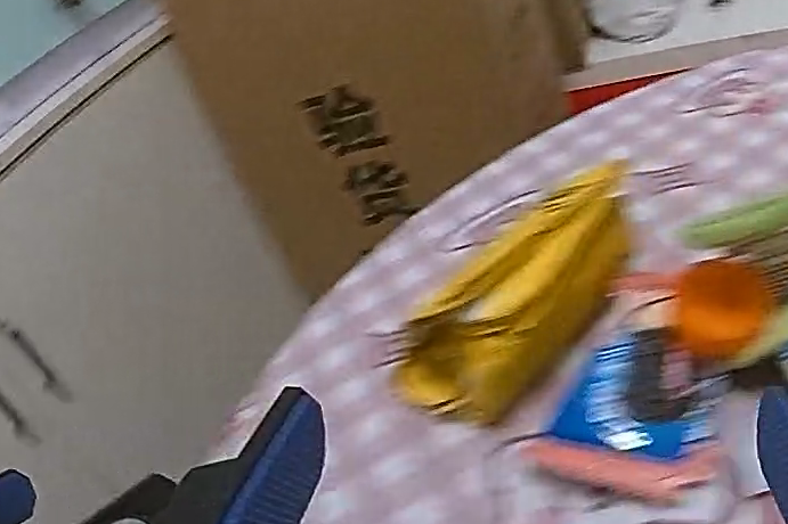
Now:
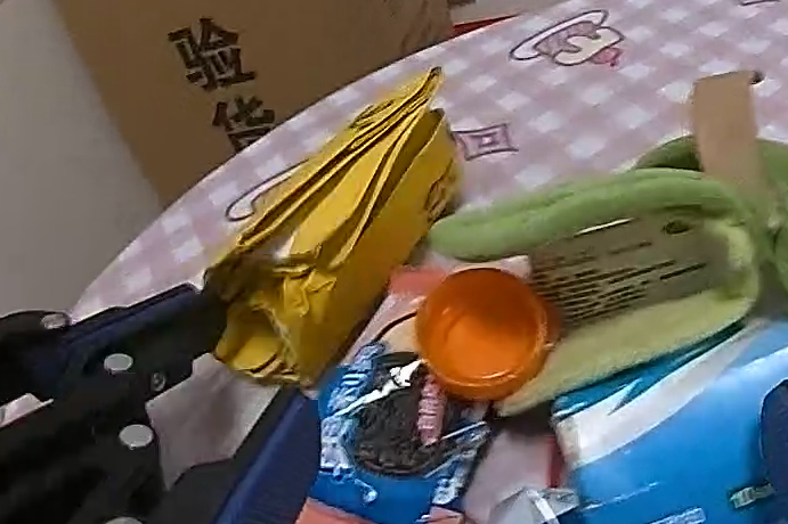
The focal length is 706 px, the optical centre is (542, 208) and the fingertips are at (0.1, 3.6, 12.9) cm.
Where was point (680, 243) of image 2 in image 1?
out of view
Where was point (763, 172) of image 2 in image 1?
out of view
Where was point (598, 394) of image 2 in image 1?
out of view
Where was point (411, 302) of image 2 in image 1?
[650, 293]
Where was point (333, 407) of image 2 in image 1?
[600, 375]
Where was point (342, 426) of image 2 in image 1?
[614, 387]
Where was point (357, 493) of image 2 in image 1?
[630, 435]
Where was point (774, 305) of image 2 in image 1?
out of view
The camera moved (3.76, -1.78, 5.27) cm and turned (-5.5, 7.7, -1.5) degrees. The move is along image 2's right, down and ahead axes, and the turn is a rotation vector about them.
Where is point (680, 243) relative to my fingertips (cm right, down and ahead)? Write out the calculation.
Match in image 1: out of view, so can't triangulate
Depth by eye ≈ 15.7 cm
Right of the camera = (x - centre x) · depth / focal length = (680 - 542) · 15.7 / 706 = 3.1 cm
Down from the camera = (y - centre y) · depth / focal length = (243 - 208) · 15.7 / 706 = 0.8 cm
From the fingertips = (right, down, depth) - fingertips = (3.1, 0.8, 15.7) - (0.1, 3.6, 12.9) = (3.0, -2.8, 2.8) cm
Between the fingers? no
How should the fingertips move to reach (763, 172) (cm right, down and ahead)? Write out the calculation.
Match in image 1: out of view, so can't triangulate
Depth by eye ≈ 14.1 cm
Right of the camera ≈ 4.6 cm
Down from the camera ≈ -0.7 cm
From the fingertips = (right, down, depth) - fingertips = (4.6, -0.7, 14.1) - (0.1, 3.6, 12.9) = (4.5, -4.3, 1.2) cm
Between the fingers? no
